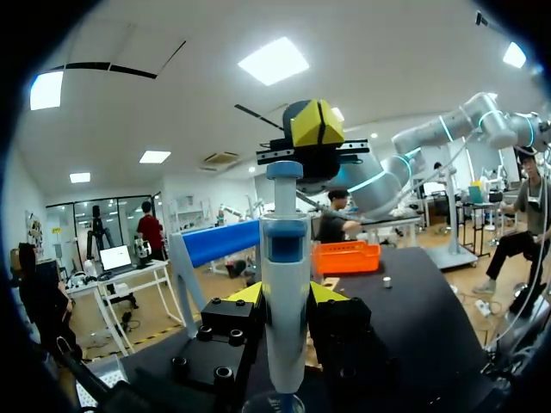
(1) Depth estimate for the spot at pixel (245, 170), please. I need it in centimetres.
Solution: 551.7 centimetres
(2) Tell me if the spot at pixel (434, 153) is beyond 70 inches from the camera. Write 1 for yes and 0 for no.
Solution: 1
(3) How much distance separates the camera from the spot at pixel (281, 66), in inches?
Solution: 59.2 inches
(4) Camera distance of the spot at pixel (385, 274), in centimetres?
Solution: 55.4 centimetres
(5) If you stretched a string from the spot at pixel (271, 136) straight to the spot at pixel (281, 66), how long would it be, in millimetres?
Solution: 2120 millimetres
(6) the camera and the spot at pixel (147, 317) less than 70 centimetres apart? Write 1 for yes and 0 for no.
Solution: 0
